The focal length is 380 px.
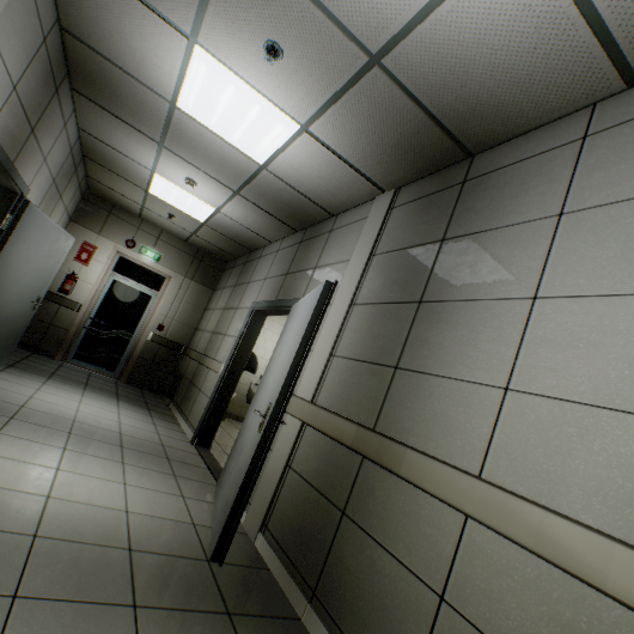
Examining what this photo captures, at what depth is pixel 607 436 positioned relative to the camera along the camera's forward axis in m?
1.41

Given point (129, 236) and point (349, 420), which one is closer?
point (349, 420)

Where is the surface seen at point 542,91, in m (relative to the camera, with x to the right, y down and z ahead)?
(1.27, -1.27, 2.19)

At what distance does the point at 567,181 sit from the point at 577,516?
167cm

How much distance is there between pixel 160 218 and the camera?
758 centimetres

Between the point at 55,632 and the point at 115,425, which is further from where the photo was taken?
the point at 115,425

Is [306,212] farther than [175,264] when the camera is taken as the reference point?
No

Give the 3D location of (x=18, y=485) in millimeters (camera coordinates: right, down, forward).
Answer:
(-1935, 1094, 2467)

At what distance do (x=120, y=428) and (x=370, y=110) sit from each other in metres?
4.37

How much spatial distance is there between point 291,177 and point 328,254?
0.90m

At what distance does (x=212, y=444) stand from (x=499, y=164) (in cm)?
474

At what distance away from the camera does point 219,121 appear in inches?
146

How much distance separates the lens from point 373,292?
3180mm

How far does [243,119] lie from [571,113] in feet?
8.42

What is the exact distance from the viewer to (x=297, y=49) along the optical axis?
2590mm

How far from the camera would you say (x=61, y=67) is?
380cm

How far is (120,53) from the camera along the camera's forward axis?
335cm

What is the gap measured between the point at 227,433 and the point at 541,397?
6.29 m

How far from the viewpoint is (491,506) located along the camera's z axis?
1.60m

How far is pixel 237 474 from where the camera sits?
111 inches

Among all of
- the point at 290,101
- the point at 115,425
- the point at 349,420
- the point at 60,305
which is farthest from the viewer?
the point at 60,305

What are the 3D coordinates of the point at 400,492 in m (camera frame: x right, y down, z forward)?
(0.46, 0.97, 2.07)

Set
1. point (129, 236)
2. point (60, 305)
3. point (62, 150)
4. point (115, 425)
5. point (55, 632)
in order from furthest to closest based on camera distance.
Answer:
point (129, 236) > point (60, 305) > point (62, 150) > point (115, 425) > point (55, 632)
